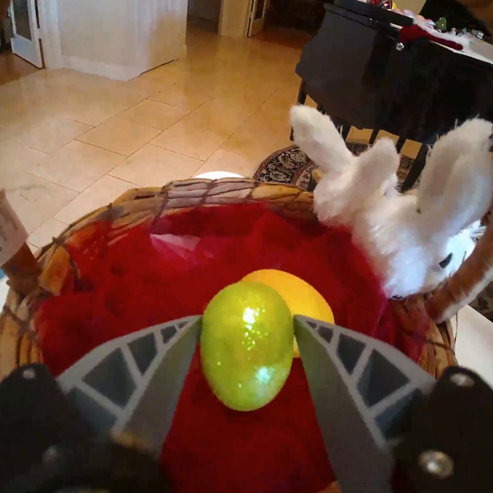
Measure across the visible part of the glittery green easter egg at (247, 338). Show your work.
Actual size ≈ 4.8 cm
Opposite edges: (247, 279), (247, 411)
Size in the image = 411 - 279 = 132 px
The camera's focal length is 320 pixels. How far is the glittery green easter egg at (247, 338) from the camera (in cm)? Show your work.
Distance = focal length * actual size / size in the image = 320 * 4.8 / 132 = 11.6 cm
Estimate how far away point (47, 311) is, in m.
0.142
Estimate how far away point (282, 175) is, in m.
1.848
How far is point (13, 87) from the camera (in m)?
2.353
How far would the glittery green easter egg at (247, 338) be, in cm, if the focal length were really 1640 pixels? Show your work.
Distance = focal length * actual size / size in the image = 1640 * 4.8 / 132 = 59.6 cm
